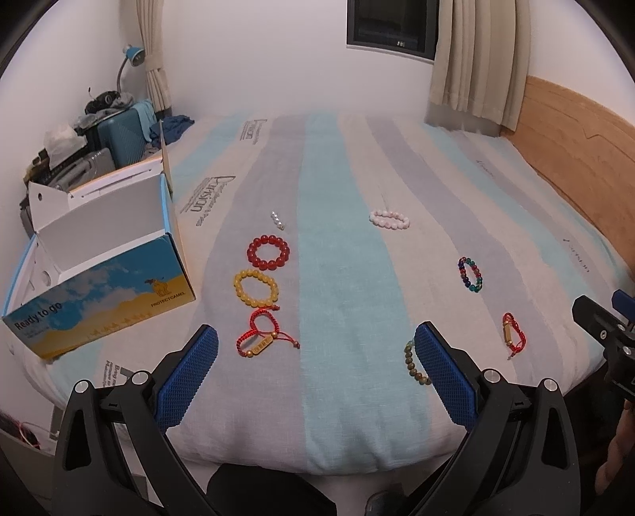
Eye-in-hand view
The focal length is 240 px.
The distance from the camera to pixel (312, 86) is 102 centimetres.
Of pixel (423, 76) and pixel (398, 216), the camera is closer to pixel (398, 216).
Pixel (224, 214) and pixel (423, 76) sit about 128 centimetres from each other.
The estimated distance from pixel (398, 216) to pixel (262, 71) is 108 centimetres.
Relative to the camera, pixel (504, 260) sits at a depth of 39 centimetres.
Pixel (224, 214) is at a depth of 48 centimetres.
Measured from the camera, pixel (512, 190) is 68 centimetres away.
